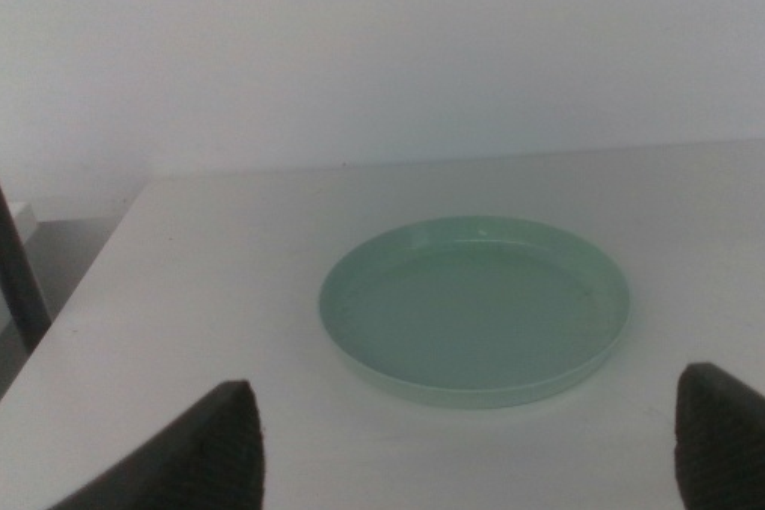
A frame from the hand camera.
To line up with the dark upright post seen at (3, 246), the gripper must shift left.
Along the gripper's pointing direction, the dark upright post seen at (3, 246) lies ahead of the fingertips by twenty-seven centimetres.
